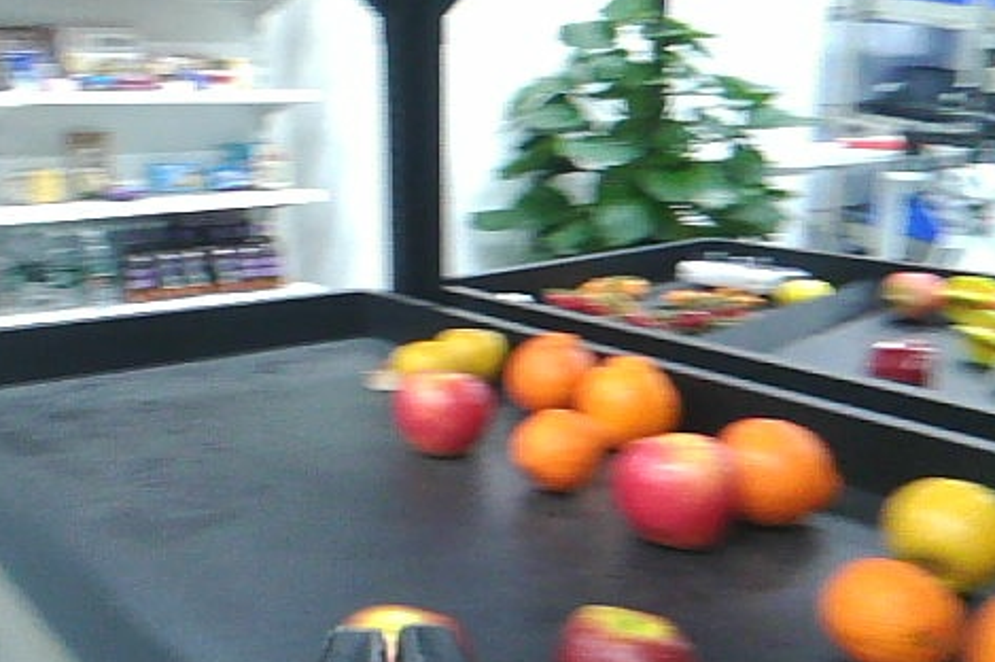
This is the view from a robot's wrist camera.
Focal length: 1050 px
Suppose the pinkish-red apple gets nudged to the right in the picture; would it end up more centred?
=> no
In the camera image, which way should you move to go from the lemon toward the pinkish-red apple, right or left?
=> left
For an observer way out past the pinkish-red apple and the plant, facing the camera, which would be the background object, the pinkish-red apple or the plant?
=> the pinkish-red apple
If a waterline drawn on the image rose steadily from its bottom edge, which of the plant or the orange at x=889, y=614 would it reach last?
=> the plant
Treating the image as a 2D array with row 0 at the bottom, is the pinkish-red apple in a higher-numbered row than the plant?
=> no
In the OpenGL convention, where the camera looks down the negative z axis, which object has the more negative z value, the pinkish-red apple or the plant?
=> the plant
